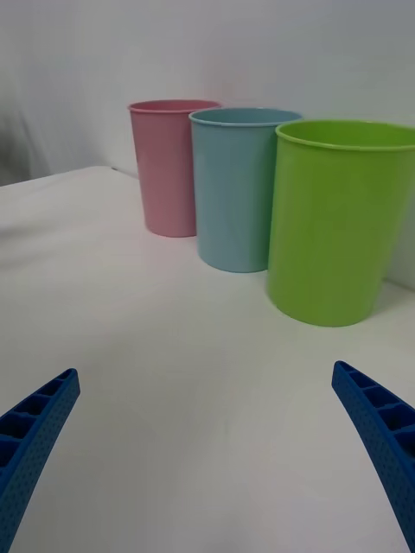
<question>Taking 35 cm as the threshold, is the pink bin beyond it from the camera? Return JSON.</question>
<answer>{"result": true}</answer>
<question>Find the depth of the light blue bin. Give it in cm. Round it. Return JSON.</question>
<answer>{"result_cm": 47}</answer>
